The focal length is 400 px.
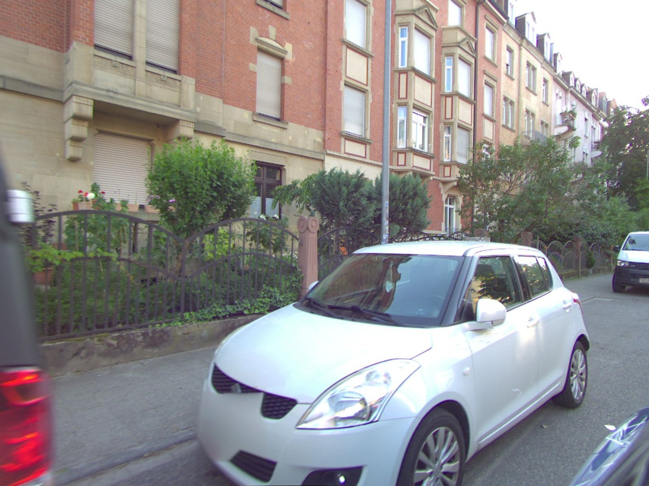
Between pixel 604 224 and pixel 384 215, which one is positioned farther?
pixel 604 224

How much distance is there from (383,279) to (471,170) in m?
12.3

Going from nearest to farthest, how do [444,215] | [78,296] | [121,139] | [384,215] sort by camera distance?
1. [78,296]
2. [384,215]
3. [121,139]
4. [444,215]

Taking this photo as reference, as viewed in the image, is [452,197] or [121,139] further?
[452,197]

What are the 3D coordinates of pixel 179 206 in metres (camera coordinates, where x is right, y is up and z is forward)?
(-1.93, 0.47, 5.25)

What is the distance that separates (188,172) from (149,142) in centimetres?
649

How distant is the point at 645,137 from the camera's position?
3344 cm

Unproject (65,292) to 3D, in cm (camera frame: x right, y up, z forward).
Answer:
(-276, -50, 411)

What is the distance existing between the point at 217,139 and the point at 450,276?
331 cm

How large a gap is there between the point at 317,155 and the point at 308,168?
0.66 meters

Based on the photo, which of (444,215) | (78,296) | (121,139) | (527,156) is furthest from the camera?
(444,215)

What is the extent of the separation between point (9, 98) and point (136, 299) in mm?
4637

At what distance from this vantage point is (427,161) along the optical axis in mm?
19429

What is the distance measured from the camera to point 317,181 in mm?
7487

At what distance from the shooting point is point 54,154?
861 centimetres

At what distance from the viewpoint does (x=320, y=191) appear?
7361mm

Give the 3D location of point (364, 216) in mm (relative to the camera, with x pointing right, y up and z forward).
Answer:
(718, 470, 7362)

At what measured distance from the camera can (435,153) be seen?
19724mm

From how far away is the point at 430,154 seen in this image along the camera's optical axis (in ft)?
64.2

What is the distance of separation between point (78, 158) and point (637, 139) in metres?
39.2

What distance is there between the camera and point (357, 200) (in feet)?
24.4

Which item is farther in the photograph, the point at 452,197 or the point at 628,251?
the point at 452,197

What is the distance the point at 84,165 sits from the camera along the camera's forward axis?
29.6ft
